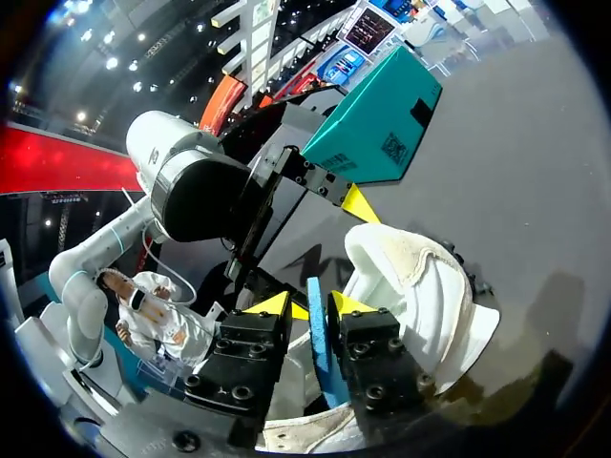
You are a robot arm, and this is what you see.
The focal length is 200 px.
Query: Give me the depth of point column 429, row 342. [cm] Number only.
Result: 6.7
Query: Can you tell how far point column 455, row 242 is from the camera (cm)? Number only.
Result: 16.1
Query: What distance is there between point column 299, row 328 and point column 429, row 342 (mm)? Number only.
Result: 283
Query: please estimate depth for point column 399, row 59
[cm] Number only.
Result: 28.8
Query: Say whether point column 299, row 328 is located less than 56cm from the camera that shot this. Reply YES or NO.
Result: YES
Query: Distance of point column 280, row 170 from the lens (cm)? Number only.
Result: 15.3
